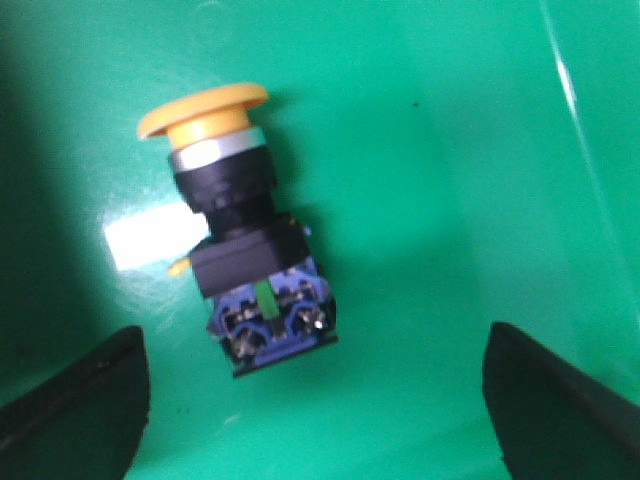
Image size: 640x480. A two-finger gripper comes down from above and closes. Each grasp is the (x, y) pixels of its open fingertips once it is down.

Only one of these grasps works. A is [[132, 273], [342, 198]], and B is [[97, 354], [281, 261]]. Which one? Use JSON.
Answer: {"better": "A", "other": "finger_hits_object"}

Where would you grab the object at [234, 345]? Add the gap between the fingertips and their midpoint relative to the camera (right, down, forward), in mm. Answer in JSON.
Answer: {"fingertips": [[145, 264], [329, 201]], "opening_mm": 64, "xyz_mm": [-26, 1, 163]}

